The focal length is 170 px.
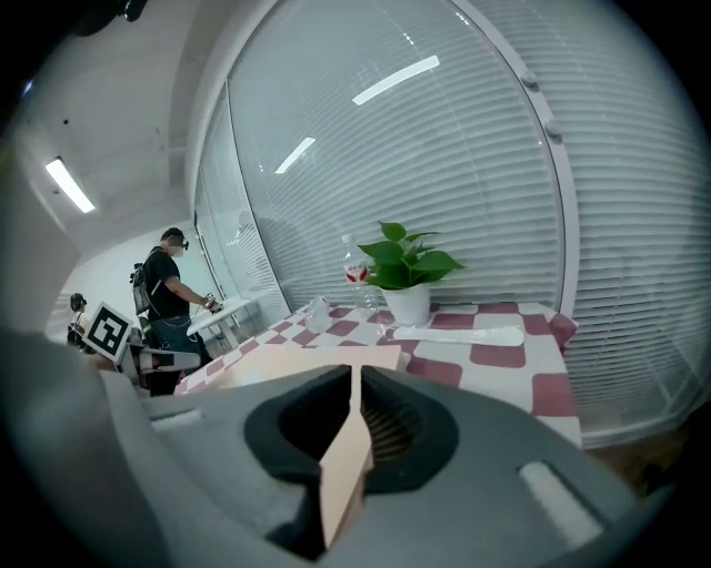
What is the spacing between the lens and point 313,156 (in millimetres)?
453

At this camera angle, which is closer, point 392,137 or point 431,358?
point 431,358

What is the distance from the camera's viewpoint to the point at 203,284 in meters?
2.79

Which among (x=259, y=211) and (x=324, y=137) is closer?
(x=324, y=137)

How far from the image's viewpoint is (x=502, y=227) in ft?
0.86

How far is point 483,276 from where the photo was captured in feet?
1.05

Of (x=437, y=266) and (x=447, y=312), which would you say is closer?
(x=437, y=266)

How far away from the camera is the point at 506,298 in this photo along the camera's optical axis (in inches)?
11.84

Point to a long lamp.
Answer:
[68, 185]

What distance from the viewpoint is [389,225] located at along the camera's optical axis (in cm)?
36.7

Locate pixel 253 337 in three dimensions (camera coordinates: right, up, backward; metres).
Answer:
(-0.385, -0.210, -0.555)

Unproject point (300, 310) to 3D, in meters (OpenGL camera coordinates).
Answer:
(-0.248, -0.125, -0.714)

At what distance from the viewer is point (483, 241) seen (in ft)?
0.97

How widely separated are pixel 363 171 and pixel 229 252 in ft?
4.96

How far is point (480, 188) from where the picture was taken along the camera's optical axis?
26.2 centimetres

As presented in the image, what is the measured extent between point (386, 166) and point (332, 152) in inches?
7.09

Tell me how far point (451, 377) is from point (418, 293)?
0.515 ft

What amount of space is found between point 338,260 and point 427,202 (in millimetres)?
334
